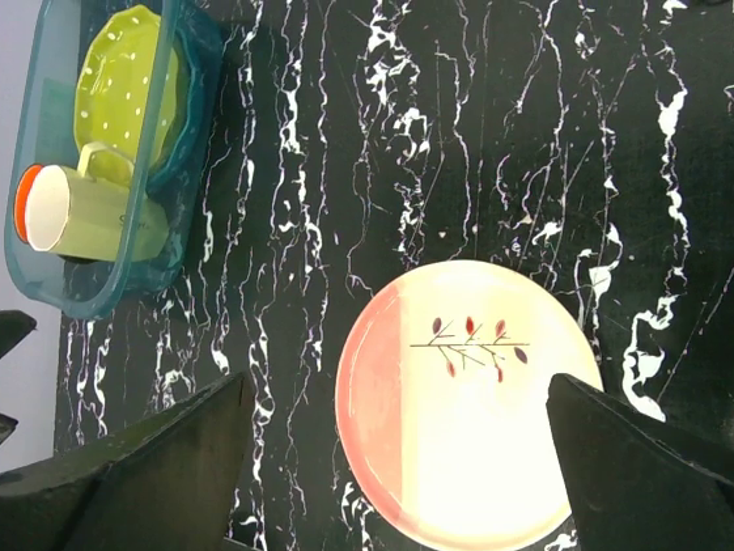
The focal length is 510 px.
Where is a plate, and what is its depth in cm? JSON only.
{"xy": [453, 354], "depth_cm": 37.7}
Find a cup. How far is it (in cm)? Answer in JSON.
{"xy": [68, 210], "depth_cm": 46.1}
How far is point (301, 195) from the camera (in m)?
0.469
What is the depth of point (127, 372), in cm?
59.6
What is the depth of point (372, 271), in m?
0.426
